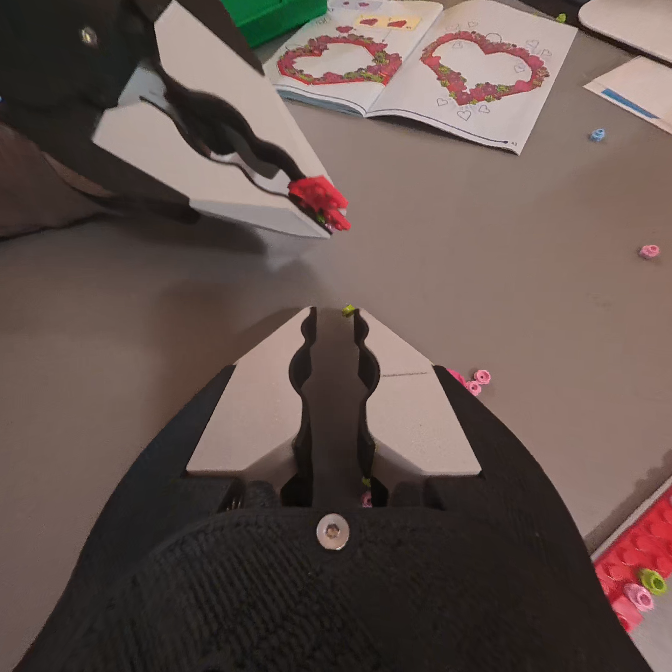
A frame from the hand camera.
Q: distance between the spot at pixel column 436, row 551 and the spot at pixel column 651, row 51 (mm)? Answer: approximately 389 mm
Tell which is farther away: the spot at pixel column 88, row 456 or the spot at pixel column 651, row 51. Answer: the spot at pixel column 651, row 51
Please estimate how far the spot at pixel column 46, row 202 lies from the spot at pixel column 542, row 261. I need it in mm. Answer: approximately 338 mm
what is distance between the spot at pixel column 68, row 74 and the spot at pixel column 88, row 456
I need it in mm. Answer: approximately 174 mm
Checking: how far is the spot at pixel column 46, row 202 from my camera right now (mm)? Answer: approximately 203 mm
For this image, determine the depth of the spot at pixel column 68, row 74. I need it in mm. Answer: approximately 105 mm
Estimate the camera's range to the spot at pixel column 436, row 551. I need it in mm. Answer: approximately 48 mm
